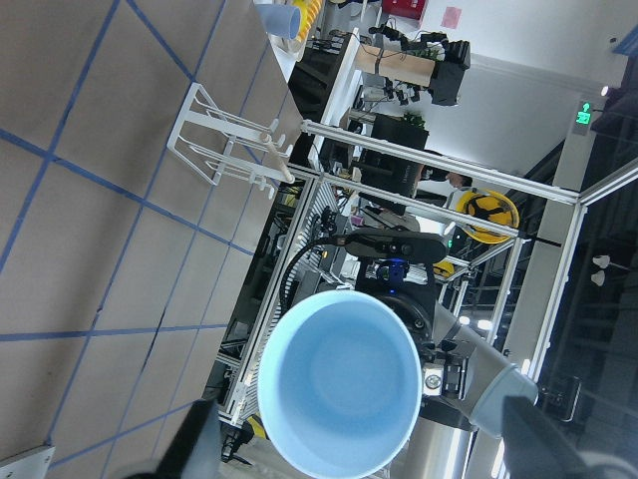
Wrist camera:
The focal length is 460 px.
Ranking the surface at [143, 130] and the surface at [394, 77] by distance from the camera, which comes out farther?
The surface at [394, 77].
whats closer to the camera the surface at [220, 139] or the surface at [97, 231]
The surface at [97, 231].
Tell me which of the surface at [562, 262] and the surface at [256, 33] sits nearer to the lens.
The surface at [256, 33].
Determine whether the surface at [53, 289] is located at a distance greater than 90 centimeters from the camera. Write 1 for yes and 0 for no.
0
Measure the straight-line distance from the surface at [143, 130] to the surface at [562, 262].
128 centimeters.
